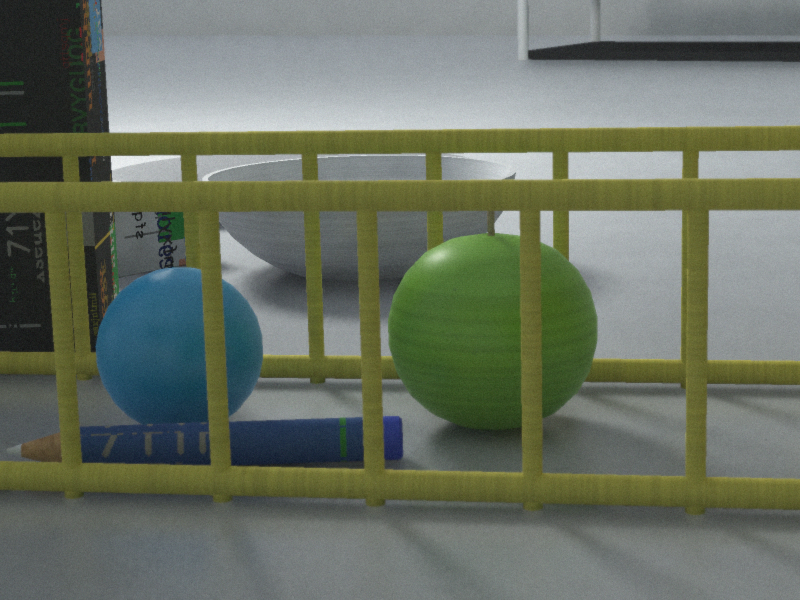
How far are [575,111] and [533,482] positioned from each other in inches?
49.57

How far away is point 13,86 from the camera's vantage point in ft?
2.183

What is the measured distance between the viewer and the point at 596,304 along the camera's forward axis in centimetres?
75.9

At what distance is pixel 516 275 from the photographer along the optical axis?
0.534 metres

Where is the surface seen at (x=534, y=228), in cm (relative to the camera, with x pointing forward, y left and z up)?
(46.2, -3.8, 2.0)

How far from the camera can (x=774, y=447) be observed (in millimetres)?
534

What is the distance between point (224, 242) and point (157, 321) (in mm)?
419

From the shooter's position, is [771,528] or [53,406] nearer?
[771,528]

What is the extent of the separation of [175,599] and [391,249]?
1.287 feet

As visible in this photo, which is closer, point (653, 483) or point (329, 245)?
point (653, 483)

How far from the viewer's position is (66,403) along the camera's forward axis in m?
0.495

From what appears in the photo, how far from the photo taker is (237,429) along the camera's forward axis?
524 millimetres

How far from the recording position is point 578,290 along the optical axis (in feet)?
1.790

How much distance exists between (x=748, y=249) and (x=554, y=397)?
377 mm

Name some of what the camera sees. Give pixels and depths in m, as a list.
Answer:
- ball (171, 348): 0.537 m

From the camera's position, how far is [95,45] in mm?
695

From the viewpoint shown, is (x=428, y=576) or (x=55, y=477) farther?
(x=55, y=477)

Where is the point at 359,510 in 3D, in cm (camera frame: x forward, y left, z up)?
(48.3, 1.2, -6.2)
